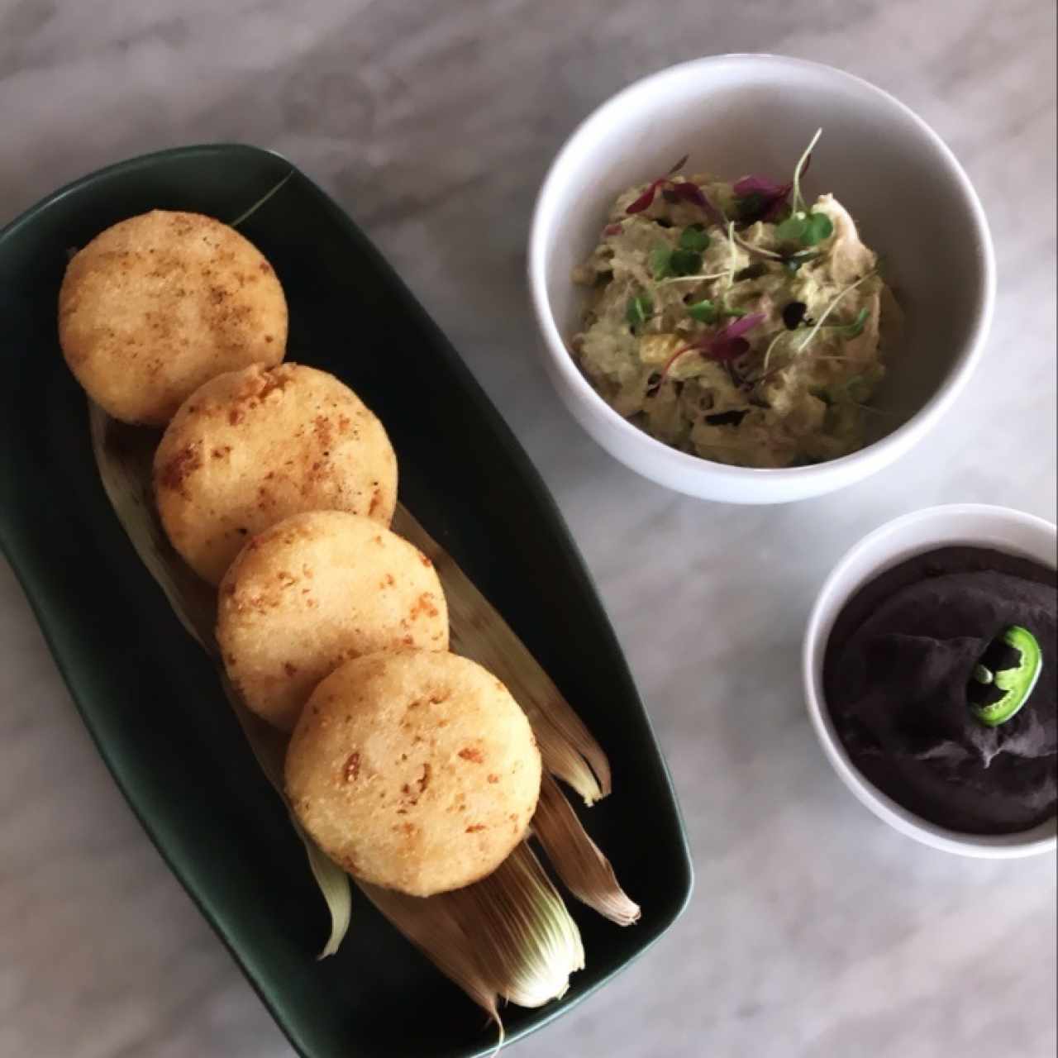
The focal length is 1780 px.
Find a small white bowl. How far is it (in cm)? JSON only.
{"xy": [770, 144], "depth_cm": 50.3}
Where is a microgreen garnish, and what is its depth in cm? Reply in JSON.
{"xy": [801, 214], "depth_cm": 47.5}
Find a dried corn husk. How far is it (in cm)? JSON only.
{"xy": [491, 910], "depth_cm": 46.1}
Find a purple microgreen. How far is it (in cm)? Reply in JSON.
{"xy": [718, 343], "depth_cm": 47.2}
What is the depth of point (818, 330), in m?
0.475
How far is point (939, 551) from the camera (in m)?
0.504
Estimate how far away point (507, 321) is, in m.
0.524
